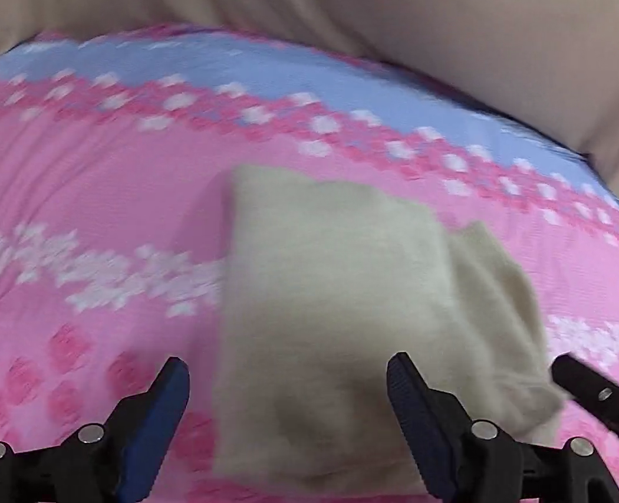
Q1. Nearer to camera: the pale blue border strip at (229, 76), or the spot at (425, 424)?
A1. The spot at (425, 424)

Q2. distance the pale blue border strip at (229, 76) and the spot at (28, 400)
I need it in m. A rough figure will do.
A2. 0.48 metres

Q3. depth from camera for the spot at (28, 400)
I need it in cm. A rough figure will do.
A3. 19 centimetres

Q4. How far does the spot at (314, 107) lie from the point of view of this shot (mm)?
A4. 478 millimetres

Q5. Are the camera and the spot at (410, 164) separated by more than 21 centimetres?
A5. Yes

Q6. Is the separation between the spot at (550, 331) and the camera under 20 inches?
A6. Yes

